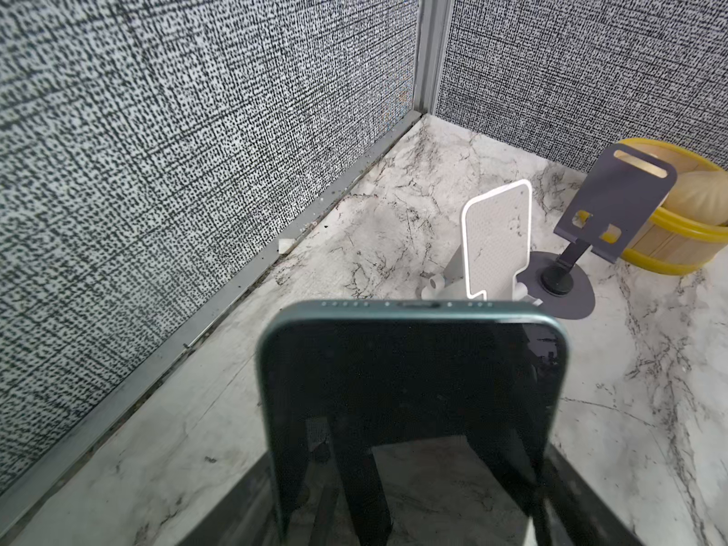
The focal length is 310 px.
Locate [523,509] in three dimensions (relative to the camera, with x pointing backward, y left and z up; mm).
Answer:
(-74, -42, -58)

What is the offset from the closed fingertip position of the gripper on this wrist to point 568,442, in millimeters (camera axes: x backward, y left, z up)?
(-121, -145, -70)

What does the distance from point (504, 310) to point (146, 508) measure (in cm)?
25.0

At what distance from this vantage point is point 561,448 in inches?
8.32

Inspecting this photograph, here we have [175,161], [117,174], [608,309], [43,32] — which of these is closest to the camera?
[43,32]

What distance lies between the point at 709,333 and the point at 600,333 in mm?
122

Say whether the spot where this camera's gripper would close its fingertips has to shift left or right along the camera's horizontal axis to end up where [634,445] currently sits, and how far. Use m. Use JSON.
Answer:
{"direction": "right", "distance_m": 0.201}

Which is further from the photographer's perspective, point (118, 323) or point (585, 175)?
point (585, 175)

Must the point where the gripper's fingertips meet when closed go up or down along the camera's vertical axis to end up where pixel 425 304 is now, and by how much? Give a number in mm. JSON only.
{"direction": "up", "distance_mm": 46}

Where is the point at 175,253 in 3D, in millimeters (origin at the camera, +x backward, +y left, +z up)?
(-276, 152, 15)

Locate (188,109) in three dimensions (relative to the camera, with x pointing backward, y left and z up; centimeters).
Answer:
(-24.5, 12.5, 11.1)

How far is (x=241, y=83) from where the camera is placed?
272 mm

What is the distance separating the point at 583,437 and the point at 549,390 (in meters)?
0.22

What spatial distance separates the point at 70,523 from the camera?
203 mm

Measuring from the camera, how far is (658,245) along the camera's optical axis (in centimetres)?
28.9

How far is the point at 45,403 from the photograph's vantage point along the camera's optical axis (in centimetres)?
23.6

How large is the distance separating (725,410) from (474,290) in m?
0.25

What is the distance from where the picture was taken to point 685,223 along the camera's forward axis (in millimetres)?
263

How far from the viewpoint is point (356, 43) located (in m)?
0.37

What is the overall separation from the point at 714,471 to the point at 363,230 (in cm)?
35.8

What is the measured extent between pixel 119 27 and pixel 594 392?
15.93 inches

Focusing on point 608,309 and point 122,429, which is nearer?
point 122,429

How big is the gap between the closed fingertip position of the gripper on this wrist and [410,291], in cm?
21.0

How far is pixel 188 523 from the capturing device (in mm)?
200

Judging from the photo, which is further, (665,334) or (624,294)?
(624,294)

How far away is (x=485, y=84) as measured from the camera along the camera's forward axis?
1.603ft

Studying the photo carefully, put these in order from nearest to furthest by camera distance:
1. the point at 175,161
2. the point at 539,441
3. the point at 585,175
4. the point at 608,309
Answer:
1. the point at 539,441
2. the point at 175,161
3. the point at 608,309
4. the point at 585,175
